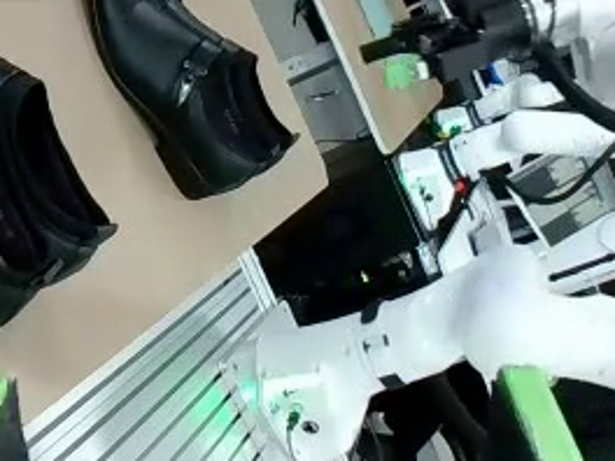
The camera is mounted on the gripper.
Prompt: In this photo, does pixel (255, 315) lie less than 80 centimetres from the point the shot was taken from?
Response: No.

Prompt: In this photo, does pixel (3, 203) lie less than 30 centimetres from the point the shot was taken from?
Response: No.

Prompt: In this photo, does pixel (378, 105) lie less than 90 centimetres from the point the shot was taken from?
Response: No.

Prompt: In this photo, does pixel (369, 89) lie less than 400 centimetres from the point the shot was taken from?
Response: Yes.

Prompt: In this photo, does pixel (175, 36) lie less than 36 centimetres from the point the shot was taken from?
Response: No.

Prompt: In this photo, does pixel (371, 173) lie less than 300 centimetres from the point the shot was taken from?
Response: Yes.

